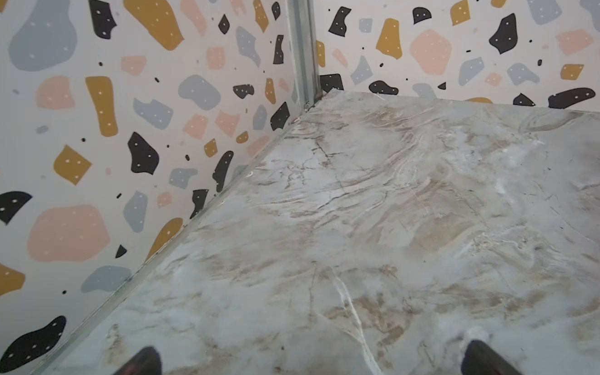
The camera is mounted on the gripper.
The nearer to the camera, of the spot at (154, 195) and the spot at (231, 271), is the spot at (231, 271).
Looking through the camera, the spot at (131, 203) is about 32.2 centimeters away.
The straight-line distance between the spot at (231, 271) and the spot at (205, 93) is 21.9 centimeters.
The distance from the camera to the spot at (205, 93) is 38.0 centimeters.
